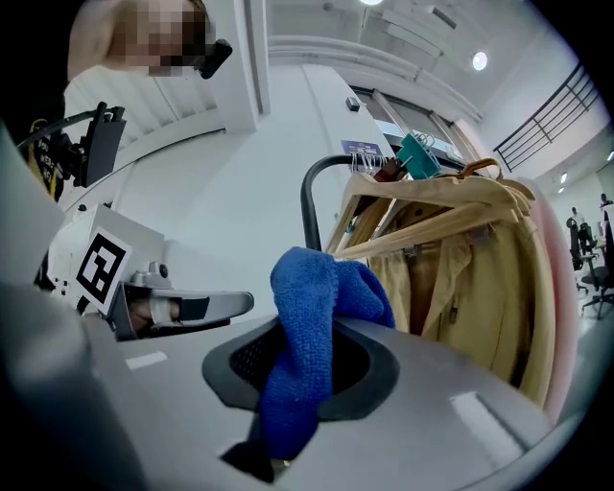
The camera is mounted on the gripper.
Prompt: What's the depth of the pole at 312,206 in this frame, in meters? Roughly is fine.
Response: 0.24m.

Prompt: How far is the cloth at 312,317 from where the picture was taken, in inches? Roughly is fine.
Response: 3in from the camera.

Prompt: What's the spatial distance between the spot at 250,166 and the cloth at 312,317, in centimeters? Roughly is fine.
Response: roughly 95cm

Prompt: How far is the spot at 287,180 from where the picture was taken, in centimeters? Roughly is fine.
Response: 79cm or so.

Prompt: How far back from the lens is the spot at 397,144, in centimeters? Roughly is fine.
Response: It's 134cm away.

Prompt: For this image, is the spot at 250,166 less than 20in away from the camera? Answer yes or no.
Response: no

